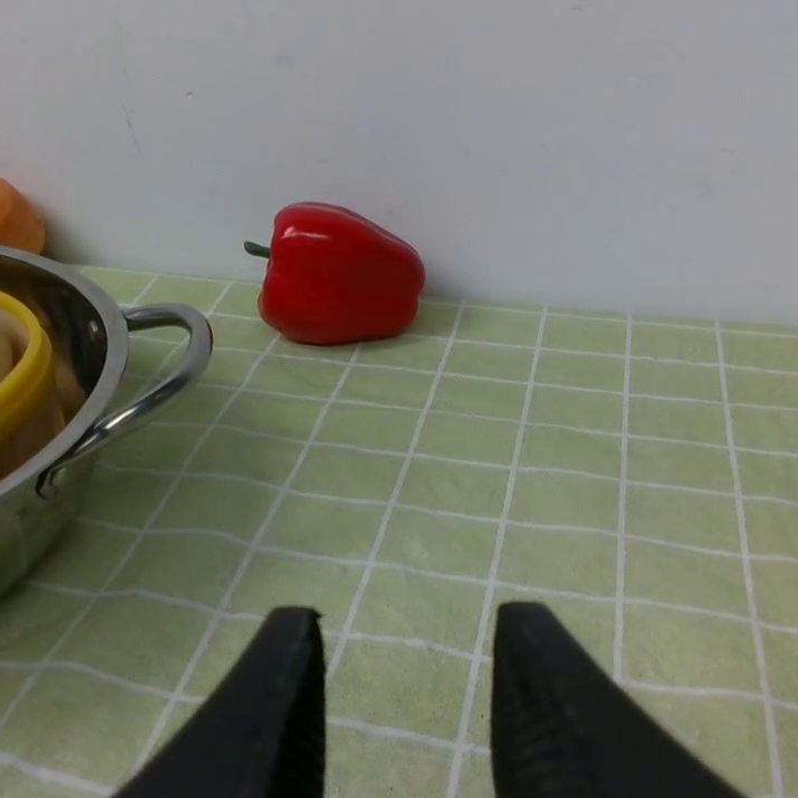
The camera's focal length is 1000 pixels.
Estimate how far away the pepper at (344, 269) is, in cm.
55.3
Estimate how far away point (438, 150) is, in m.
0.563
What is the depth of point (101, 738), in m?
0.328
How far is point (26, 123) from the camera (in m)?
0.606
